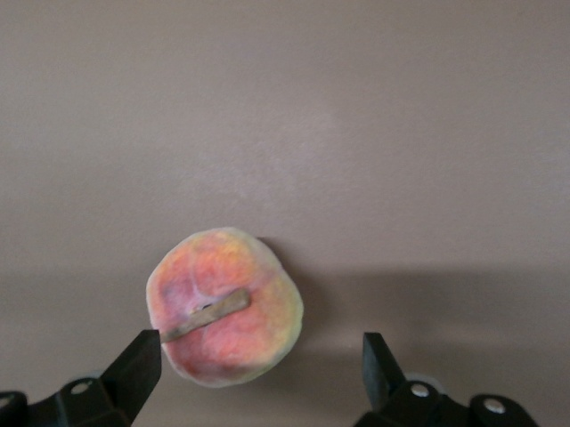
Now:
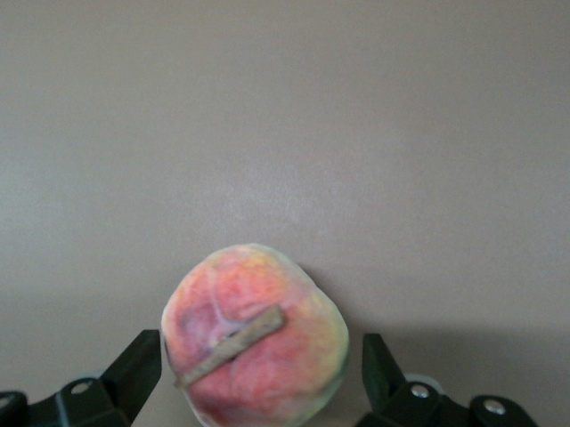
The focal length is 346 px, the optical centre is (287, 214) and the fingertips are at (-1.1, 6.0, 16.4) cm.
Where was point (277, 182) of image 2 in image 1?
[224, 163]
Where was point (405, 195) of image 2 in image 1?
[337, 167]
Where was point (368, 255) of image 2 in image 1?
[308, 222]
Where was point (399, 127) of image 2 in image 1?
[329, 105]
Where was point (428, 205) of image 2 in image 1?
[357, 175]
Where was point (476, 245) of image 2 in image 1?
[398, 207]
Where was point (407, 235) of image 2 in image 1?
[340, 202]
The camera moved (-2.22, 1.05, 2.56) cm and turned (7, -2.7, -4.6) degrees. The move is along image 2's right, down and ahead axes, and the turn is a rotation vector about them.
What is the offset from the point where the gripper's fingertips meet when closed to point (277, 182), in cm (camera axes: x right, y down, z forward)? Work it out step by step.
In image 1: (224, 163)
Lens distortion: small
With the camera's turn undone = (224, 163) rotated by (-7, 2.7, 4.6) degrees = (244, 202)
Shift in x = 244 - 277 = -33 px
Pixels from centre = 244 - 287 = -43 px
Depth = (focal length · move right - pixels from centre · move ahead) / shift = (346 · (-2.22) - (-43) · 2.56) / (-33) = (-768.12 - (-110.08)) / (-33) = -658.04 / (-33) = 19.9 cm
Right of the camera = (x - centre x) · depth / focal length = (277 - 287) · 19.9 / 346 = -0.6 cm
Down from the camera = (y - centre y) · depth / focal length = (182 - 214) · 19.9 / 346 = -1.8 cm
From the fingertips = (right, down, depth) - fingertips = (-0.6, -1.8, 19.9) - (-1.1, 6.0, 16.4) = (0.5, -7.8, 3.5) cm
If I closed now, would that point be between the fingertips? no
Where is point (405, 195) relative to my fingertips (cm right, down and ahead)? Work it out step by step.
In image 1: (337, 167)
Lens distortion: small
With the camera's turn undone = (337, 167) rotated by (-7, 2.7, 4.6) degrees = (355, 214)
Shift in x = 355 - 405 = -50 px
Pixels from centre = 355 - 287 = 68 px
Depth = (focal length · move right - pixels from centre · move ahead) / shift = (346 · (-2.22) - 68 · 2.56) / (-50) = (-768.12 - 174.08) / (-50) = -942.2 / (-50) = 18.8 cm
Right of the camera = (x - centre x) · depth / focal length = (405 - 287) · 18.8 / 346 = 6.4 cm
Down from the camera = (y - centre y) · depth / focal length = (195 - 214) · 18.8 / 346 = -1.0 cm
From the fingertips = (right, down, depth) - fingertips = (6.4, -1.0, 18.8) - (-1.1, 6.0, 16.4) = (7.5, -7.0, 2.4) cm
If I closed now, would that point be between the fingertips? no
